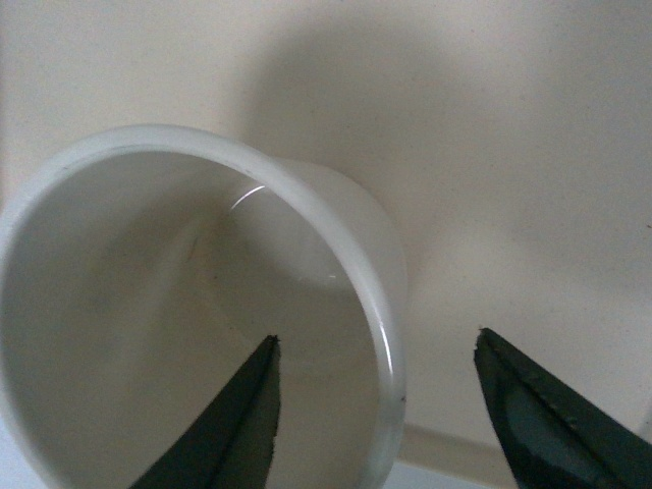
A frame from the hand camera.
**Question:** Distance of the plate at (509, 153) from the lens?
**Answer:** Close to 14.1 cm.

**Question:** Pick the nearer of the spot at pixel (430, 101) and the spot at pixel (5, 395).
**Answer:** The spot at pixel (5, 395) is in front.

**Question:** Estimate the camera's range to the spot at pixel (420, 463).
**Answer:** 15.6 cm.

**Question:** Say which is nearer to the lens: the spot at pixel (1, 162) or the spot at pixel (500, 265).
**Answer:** Closer: the spot at pixel (500, 265)

